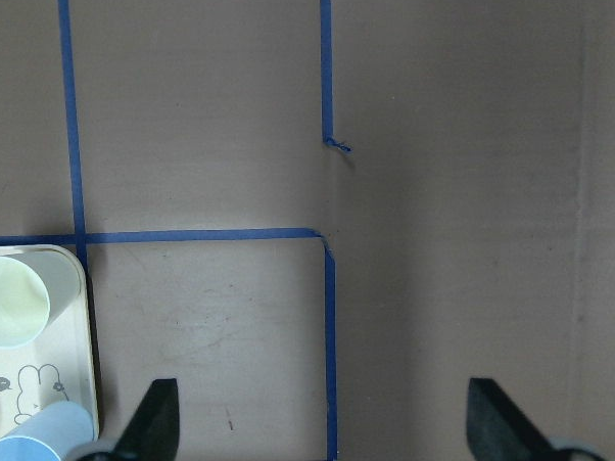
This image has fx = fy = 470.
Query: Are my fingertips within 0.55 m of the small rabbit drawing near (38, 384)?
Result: yes
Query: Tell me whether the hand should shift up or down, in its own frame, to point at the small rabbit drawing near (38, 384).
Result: down
